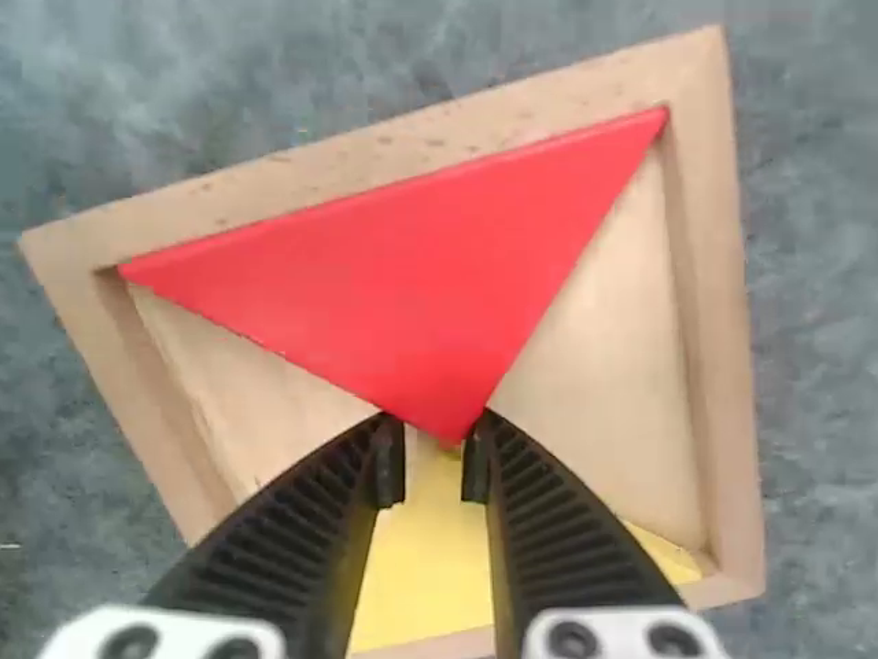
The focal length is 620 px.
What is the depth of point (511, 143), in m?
0.125
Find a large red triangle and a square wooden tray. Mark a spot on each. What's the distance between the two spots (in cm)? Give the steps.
Large red triangle: pixel (412, 302), depth ≈ 13.3 cm
Square wooden tray: pixel (384, 137), depth ≈ 12.4 cm
Difference across the image ≈ 3.3 cm
Depth difference = 13.3 − 12.4 = 0.9 cm
Distance = √(difference across the image² + depth difference²) = √(3.3² + 0.9²) = 3.4 cm
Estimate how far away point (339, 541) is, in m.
0.093
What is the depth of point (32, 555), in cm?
15.8
